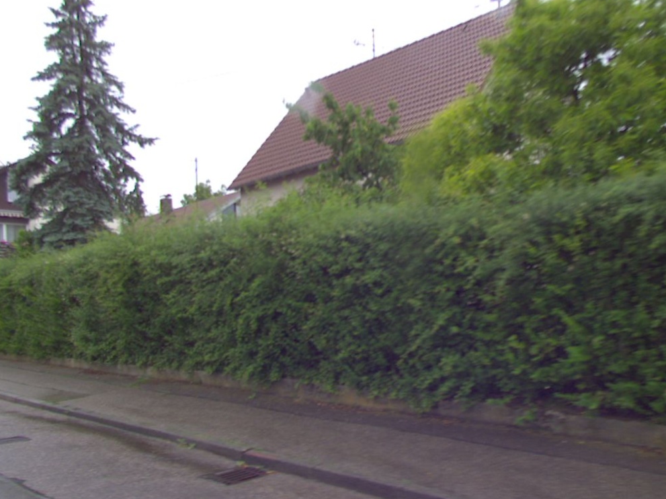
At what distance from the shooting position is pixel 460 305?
692cm

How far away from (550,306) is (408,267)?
5.52 ft

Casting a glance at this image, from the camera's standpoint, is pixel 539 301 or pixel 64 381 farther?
pixel 64 381

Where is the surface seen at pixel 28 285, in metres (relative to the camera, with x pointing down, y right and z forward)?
(0.79, -6.79, 15.28)

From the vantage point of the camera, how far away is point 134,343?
12.0 meters

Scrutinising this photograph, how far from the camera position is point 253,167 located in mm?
24462

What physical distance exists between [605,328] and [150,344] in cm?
817

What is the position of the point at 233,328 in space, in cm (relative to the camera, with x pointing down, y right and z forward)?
(110, -141, 963)

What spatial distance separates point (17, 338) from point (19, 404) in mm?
6366

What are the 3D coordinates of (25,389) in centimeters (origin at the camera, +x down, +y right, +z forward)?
(230, -518, 1145)

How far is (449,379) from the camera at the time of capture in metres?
7.17

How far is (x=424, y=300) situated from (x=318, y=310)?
184 cm

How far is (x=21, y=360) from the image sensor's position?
16284 mm

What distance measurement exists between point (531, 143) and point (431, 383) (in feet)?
10.2

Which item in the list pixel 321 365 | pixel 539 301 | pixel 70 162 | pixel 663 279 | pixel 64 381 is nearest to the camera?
pixel 663 279

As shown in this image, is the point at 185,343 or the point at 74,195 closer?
the point at 185,343

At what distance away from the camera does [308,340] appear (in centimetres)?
863

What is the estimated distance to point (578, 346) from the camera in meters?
5.77

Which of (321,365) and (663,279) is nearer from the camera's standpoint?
(663,279)

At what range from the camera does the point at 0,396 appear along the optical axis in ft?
36.5

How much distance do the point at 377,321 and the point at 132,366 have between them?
632 cm

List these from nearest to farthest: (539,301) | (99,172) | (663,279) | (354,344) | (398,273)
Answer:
(663,279)
(539,301)
(398,273)
(354,344)
(99,172)

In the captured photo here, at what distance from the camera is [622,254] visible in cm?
573
